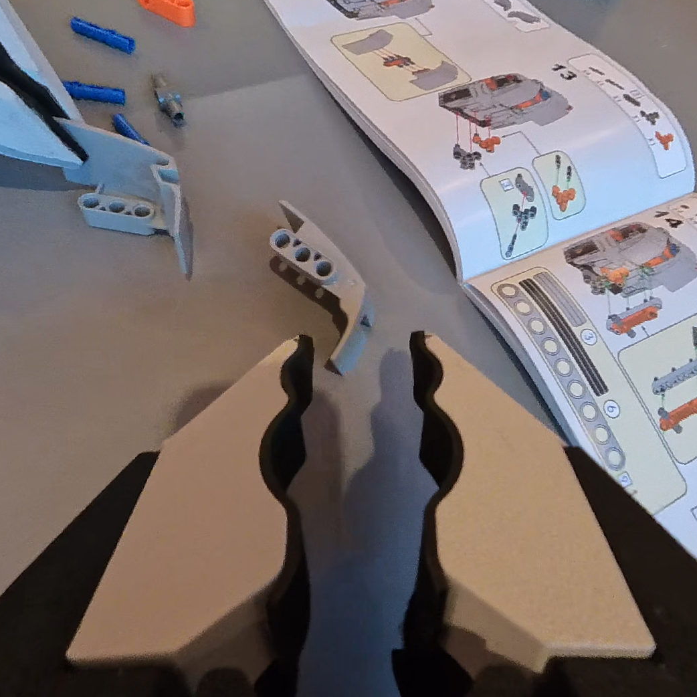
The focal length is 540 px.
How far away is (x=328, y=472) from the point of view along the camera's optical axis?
15.7 cm

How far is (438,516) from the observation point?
0.258 ft

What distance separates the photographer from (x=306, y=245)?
0.538 feet

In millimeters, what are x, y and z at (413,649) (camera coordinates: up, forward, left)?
(-81, 137, -18)

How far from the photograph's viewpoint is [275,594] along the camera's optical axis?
0.225 ft

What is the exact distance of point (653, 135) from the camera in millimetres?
223

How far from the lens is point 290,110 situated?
0.22 metres

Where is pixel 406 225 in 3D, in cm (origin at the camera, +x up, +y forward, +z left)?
(4.5, 20.5, -2.3)

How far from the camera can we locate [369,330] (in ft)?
0.59

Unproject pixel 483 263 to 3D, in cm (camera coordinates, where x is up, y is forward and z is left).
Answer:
(3.0, 19.4, -5.0)

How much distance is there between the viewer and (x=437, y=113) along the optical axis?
0.21 m

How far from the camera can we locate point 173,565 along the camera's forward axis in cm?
7.3
